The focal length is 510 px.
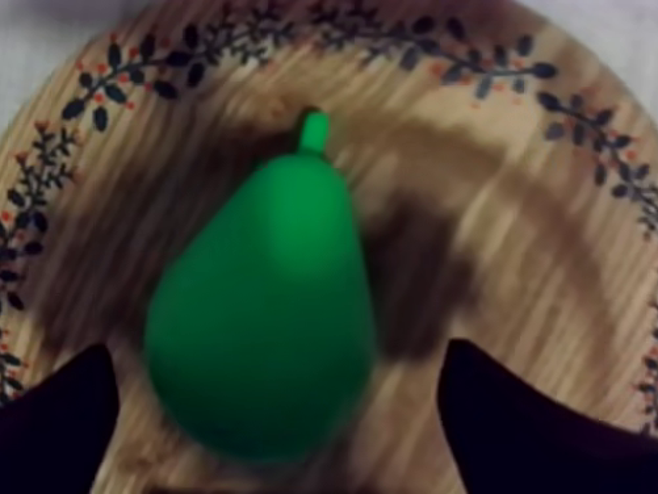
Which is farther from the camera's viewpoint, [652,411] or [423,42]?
[652,411]

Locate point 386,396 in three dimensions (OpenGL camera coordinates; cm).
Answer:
(2.1, -5.3, -17.7)

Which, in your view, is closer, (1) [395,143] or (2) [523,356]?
(1) [395,143]

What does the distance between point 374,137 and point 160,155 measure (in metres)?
0.07

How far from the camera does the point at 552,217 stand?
15.9 cm

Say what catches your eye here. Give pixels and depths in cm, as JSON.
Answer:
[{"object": "round wooden board", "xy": [527, 197], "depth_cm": 15.7}, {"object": "green pear", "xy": [269, 312], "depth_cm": 11.7}]

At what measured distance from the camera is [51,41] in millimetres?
140

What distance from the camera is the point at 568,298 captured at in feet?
0.55

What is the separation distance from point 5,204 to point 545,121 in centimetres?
17.9

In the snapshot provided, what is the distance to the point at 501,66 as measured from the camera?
5.65 inches

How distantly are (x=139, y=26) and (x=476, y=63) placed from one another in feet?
0.33

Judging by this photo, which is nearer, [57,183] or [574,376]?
[57,183]

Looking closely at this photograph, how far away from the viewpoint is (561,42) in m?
0.14

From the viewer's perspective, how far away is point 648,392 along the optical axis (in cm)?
17.7

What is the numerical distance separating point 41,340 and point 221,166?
0.09 meters

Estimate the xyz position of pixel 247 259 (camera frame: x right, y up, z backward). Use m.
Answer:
(-0.019, -0.003, -0.117)

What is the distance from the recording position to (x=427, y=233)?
0.16 m

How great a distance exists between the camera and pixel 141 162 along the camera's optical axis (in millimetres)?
148
